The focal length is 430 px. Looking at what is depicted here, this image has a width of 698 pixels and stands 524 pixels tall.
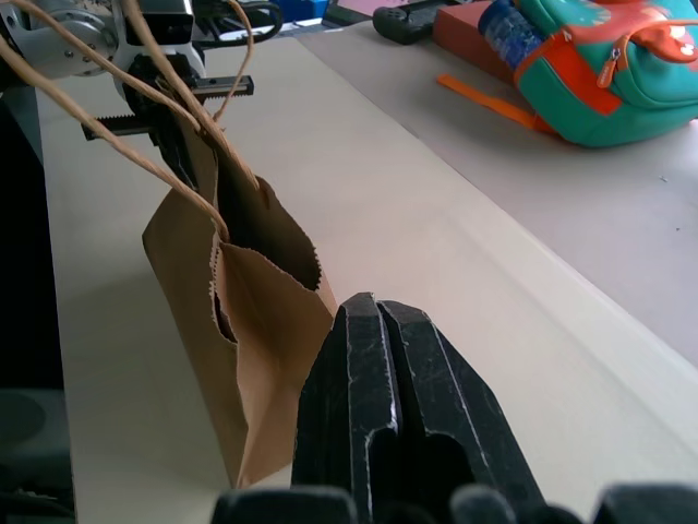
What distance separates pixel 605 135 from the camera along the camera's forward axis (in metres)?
0.47

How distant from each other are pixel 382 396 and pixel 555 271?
341 millimetres

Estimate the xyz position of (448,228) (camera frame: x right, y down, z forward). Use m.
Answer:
(0.097, -0.032, 0.392)

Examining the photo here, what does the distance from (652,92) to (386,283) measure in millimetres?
362

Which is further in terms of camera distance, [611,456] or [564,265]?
[564,265]

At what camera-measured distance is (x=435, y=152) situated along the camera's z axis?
478 mm

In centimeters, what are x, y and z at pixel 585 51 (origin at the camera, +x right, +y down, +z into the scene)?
(25.9, -22.7, 45.0)

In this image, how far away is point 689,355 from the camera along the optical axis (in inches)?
11.63

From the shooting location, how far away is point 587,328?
314mm

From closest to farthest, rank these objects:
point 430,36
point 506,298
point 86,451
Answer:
point 86,451, point 506,298, point 430,36

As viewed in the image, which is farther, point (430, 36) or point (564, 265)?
point (430, 36)

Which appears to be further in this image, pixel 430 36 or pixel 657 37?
pixel 430 36

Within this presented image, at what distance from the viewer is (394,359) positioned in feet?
0.23

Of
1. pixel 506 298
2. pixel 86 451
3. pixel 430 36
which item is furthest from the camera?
pixel 430 36

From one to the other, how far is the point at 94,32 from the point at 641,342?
0.46 m

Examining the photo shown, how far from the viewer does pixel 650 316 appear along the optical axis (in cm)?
32.1

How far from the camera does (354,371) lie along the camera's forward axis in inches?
2.54

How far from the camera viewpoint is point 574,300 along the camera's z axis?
13.09 inches

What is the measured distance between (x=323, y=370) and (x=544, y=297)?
1.028 ft

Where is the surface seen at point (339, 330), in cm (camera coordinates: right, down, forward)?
(-0.1, 1.2, 7.5)

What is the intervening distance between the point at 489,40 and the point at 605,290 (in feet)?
1.18

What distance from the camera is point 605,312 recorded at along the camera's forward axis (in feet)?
1.06
